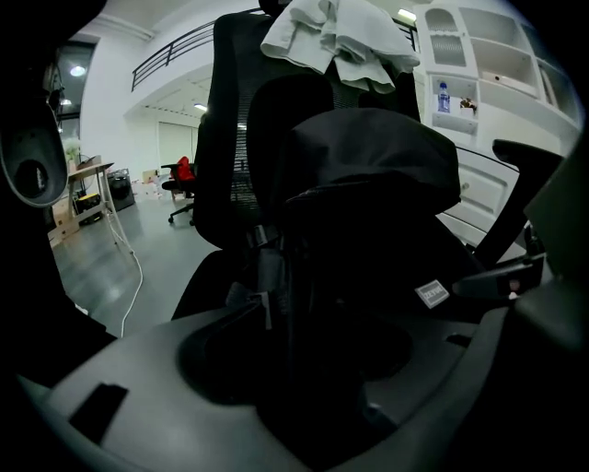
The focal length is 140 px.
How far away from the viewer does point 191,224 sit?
1.247 meters

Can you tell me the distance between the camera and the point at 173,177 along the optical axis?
1.044m

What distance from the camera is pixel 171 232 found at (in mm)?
1117

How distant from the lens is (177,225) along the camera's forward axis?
126.0 centimetres

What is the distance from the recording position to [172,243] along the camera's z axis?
3.137 ft

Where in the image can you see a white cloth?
[336, 32]

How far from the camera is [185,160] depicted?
102.9cm

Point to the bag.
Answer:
(368, 185)

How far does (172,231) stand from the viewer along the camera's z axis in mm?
1135
